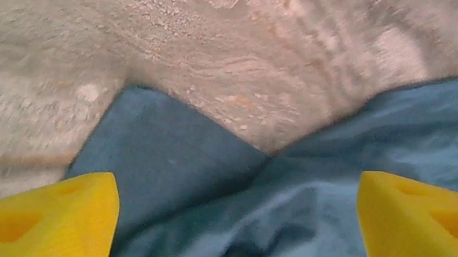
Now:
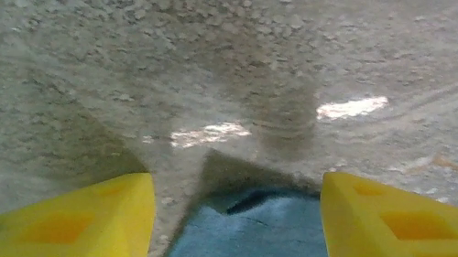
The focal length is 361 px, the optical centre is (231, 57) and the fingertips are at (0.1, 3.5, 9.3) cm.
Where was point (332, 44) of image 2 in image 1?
[190, 23]
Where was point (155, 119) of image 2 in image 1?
[110, 40]
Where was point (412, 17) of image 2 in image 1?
[223, 19]
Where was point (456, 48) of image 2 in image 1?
[242, 38]
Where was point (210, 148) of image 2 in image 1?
[131, 63]
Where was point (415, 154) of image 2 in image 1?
[228, 92]
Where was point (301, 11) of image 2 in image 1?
[179, 6]
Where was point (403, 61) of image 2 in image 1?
[220, 39]
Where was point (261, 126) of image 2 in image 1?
[156, 57]
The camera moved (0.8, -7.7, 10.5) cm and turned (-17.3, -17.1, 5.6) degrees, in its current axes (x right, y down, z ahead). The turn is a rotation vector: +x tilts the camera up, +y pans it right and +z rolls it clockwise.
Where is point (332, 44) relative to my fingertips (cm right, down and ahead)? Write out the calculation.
In image 1: (190, 23)
Lens distortion: small
With the camera's turn undone = (190, 23) rotated by (17.3, 17.1, -5.6) degrees = (291, -96)
Shift in y = -96 - 44 = -140 px
Pixels from centre = -96 - 57 = -153 px
Depth = (focal length * move down - pixels from centre * move ahead) / shift = (361 * (-7.7) - (-153) * 10.5) / (-140) = (-2779.7 - (-1606.5)) / (-140) = -1173.2 / (-140) = 8.4 cm
Right of the camera = (x - centre x) * depth / focal length = (332 - 231) * 8.4 / 361 = 2.4 cm
Down from the camera = (y - centre y) * depth / focal length = (44 - 57) * 8.4 / 361 = -0.3 cm
Offset = (right, down, depth) - fingertips = (2.4, -0.3, 8.4) - (0.1, 3.5, 9.3) = (2.3, -3.8, -0.9) cm
If I closed now, would that point be between the fingertips? no
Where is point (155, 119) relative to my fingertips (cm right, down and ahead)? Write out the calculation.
In image 1: (110, 40)
Lens distortion: small
With the camera's turn undone = (110, 40) rotated by (17.3, 17.1, -5.6) degrees = (213, -64)
Shift in y = -64 - 119 = -183 px
Pixels from centre = -64 - 57 = -121 px
Depth = (focal length * move down - pixels from centre * move ahead) / shift = (361 * (-7.7) - (-121) * 10.5) / (-183) = (-2779.7 - (-1270.5)) / (-183) = -1509.2 / (-183) = 8.2 cm
Right of the camera = (x - centre x) * depth / focal length = (155 - 231) * 8.2 / 361 = -1.7 cm
Down from the camera = (y - centre y) * depth / focal length = (119 - 57) * 8.2 / 361 = 1.4 cm
Offset = (right, down, depth) - fingertips = (-1.7, 1.4, 8.2) - (0.1, 3.5, 9.3) = (-1.8, -2.1, -1.1) cm
If I closed now, would that point be between the fingertips? no
